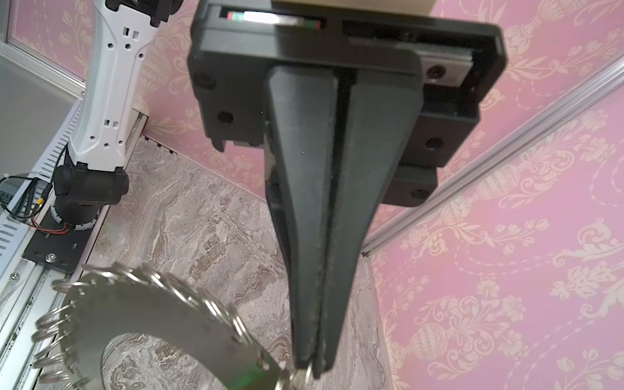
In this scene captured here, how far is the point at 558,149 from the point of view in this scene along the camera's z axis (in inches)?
32.93

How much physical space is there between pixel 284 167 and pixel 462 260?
87.3 centimetres

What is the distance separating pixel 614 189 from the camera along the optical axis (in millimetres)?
717

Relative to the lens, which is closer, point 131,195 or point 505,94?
point 131,195

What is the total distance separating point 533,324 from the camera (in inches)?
27.55

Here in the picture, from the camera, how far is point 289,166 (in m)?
0.098

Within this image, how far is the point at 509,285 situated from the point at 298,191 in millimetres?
807

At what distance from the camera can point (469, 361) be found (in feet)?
2.465

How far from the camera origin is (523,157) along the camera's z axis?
0.886 meters

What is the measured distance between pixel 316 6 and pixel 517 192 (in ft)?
2.857

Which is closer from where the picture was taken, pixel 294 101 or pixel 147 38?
pixel 294 101

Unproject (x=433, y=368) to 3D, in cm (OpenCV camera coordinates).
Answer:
(27.2, 37.3, 79.7)

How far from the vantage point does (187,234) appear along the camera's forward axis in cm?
66.4

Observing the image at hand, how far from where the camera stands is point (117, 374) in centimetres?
43.8

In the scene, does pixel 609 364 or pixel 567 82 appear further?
pixel 567 82

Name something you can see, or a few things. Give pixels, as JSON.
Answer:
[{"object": "keyring", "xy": [145, 314]}]

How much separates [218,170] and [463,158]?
0.616 m

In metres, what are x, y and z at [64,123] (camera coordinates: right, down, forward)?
(-0.469, -0.126, 0.613)
